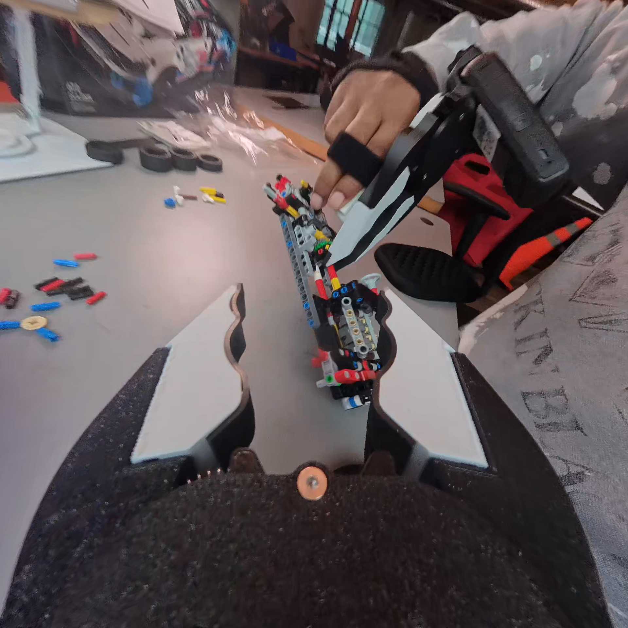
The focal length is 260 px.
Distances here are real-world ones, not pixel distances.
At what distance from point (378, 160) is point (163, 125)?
53.3 cm

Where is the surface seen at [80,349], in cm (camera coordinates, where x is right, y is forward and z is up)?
(-17.2, 19.4, -2.6)

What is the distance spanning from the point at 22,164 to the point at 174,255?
22.0cm

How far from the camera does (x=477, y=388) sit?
77mm

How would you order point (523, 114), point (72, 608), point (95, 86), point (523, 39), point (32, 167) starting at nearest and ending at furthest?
point (72, 608) < point (523, 114) < point (523, 39) < point (32, 167) < point (95, 86)

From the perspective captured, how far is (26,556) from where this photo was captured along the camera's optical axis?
0.11 m

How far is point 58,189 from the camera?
30.7 cm

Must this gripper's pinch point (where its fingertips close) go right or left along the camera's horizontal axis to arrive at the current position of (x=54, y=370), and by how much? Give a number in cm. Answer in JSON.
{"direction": "left", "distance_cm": 17.7}

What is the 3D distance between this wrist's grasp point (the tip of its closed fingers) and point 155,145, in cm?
50.9

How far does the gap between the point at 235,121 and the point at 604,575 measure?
842mm

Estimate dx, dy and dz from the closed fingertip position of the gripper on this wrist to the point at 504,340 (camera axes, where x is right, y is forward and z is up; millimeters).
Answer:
(202, 127, -43)

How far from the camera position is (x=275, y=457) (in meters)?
0.19

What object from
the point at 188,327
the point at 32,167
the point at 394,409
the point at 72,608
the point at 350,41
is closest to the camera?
the point at 72,608

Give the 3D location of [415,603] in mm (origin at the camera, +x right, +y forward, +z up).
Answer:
(15, 38, -42)

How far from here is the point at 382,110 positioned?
20.2cm

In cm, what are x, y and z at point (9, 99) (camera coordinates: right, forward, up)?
(-110.3, 95.4, 77.5)

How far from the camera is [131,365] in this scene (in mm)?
198

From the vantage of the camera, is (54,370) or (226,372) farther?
(54,370)

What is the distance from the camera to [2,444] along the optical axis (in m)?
0.15

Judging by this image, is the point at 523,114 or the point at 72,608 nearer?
the point at 72,608

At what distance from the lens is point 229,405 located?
0.234 feet

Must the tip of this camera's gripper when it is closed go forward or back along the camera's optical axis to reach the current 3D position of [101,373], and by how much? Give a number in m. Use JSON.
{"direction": "forward", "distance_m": 0.035}

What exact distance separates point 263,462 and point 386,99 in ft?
0.92

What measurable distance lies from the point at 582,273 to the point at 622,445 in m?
0.15

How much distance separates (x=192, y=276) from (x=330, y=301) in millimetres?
158

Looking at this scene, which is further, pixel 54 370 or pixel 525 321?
pixel 525 321

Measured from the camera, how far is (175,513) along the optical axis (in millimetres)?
47
